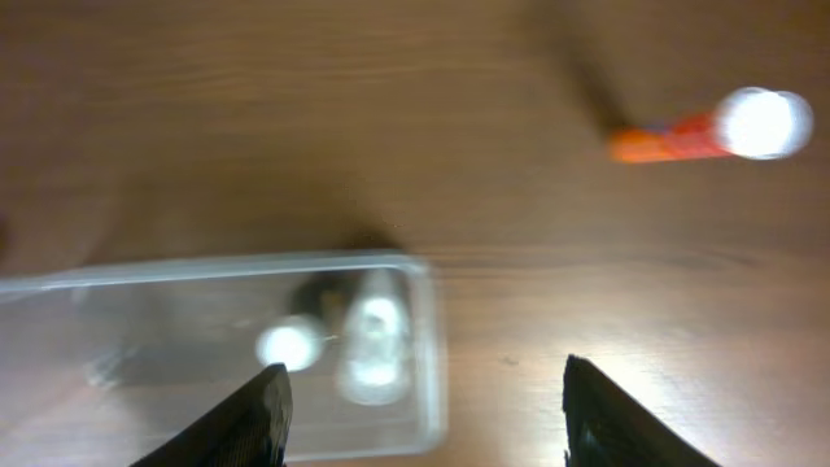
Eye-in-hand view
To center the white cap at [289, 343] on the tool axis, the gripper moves 7.2 cm to the left and 9.2 cm down.
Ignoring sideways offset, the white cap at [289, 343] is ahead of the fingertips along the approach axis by 12.6 cm.
